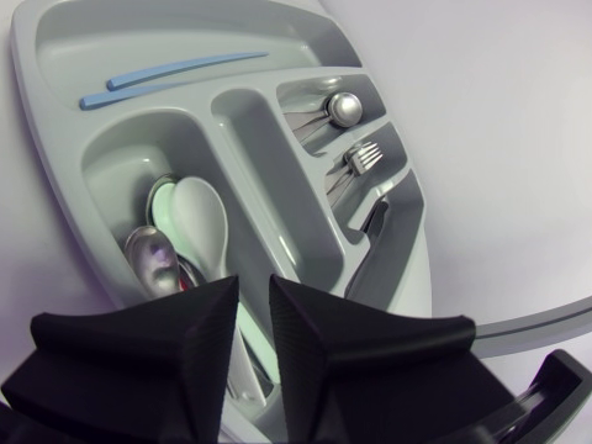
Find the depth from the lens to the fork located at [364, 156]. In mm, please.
329 mm
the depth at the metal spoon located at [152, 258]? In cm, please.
10.9 cm
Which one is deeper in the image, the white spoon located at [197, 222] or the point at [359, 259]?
the point at [359, 259]
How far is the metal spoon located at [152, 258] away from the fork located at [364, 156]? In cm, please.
28.0 cm
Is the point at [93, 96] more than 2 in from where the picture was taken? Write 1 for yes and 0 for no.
1
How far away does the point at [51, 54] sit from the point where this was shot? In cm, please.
8.4 cm
